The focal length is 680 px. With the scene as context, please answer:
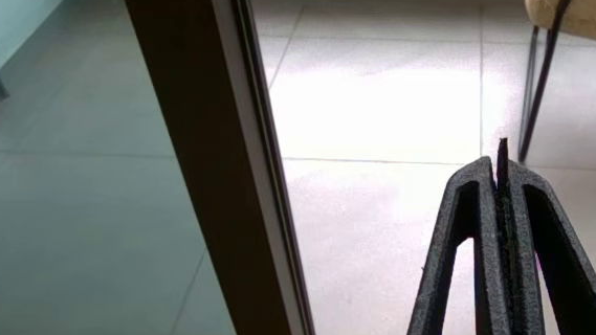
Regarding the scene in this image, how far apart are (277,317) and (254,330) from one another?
1.87 inches

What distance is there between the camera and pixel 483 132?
178.7 cm

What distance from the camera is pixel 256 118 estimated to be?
0.81 m

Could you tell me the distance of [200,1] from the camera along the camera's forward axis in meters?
0.68

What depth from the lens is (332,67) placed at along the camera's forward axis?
2109 mm

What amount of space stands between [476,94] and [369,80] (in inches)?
12.62

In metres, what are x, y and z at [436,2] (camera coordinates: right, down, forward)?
(0.476, -0.568, 2.351)

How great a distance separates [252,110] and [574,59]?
147.7cm

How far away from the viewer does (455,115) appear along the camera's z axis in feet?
6.10

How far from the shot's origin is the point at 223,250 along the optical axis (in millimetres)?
902

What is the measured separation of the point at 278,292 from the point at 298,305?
0.310 ft

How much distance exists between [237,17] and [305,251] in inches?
34.70

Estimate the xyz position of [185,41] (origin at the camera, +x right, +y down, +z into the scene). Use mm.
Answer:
(-105, -121, 709)

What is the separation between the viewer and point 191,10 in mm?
688

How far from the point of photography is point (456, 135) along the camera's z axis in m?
1.79

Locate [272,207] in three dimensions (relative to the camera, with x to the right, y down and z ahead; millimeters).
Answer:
(-30, 52, 885)

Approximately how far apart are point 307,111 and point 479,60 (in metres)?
0.56

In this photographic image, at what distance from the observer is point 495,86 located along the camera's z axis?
1950 mm
